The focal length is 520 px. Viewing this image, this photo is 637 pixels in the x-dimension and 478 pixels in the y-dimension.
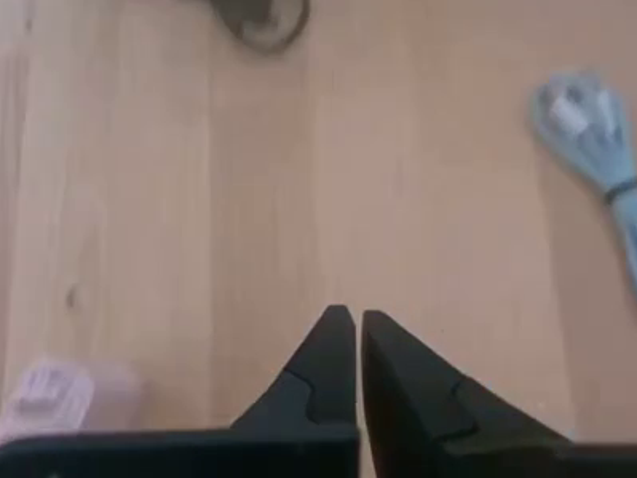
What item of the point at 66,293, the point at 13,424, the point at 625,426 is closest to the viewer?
the point at 13,424

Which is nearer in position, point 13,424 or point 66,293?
point 13,424

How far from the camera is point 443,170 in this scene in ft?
0.743

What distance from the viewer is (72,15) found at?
0.269 meters

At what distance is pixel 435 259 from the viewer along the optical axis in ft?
0.710

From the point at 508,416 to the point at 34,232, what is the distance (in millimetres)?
234

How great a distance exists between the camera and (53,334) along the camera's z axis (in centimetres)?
22.4

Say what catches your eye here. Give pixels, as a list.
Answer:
- blue-grey cable [631, 216]

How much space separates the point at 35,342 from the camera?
0.735 ft

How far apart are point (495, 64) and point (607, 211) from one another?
0.081m

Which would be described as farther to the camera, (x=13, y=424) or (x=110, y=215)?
(x=110, y=215)

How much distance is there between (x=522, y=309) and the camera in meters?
0.208

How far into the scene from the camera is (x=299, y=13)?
25.4 centimetres

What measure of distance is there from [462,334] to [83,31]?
23.5 cm

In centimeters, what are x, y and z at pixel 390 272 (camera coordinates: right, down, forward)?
(3.0, 1.4, 21.7)

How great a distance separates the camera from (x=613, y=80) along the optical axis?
0.753 feet

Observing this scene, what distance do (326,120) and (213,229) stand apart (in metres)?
0.071

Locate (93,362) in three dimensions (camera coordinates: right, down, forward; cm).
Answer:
(-9.6, 5.2, 21.9)
